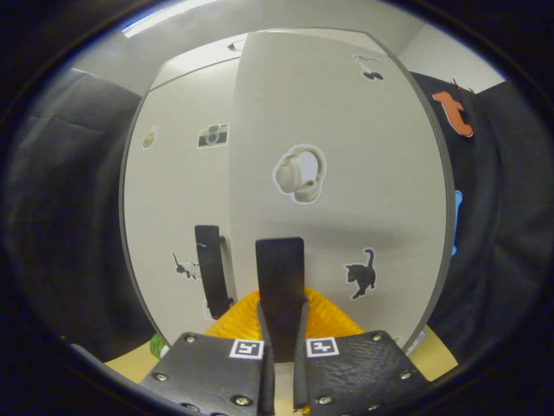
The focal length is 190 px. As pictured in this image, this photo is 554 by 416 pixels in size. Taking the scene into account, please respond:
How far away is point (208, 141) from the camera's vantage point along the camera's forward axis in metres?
0.208

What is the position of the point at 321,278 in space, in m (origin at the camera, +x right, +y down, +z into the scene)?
(0.041, 0.074, 0.156)

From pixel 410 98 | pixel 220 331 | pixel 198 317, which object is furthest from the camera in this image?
pixel 198 317

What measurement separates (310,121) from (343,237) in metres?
0.124

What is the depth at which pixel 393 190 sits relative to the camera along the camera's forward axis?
0.469 ft

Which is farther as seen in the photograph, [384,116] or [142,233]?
[142,233]

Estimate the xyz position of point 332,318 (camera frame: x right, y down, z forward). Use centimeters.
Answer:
(3.2, 7.5, 8.9)

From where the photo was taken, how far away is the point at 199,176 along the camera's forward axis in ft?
0.687

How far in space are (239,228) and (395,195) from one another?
148mm

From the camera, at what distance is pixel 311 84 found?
15.3 cm

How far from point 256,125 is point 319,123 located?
6.1 centimetres

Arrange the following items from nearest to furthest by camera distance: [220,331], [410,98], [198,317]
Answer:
[220,331]
[410,98]
[198,317]

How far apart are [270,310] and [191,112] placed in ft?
0.949

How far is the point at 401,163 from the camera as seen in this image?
141mm

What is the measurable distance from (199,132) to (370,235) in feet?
0.791

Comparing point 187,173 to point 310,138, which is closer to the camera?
point 310,138

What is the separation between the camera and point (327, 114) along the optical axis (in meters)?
0.152

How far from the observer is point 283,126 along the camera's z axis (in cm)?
15.9

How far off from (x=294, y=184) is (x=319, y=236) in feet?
0.184

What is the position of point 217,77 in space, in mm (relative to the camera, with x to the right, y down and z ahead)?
(-94, -230, 209)

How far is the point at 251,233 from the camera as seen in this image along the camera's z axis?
165 mm

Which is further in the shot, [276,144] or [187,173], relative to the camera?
[187,173]

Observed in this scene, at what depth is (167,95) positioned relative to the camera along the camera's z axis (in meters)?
0.231
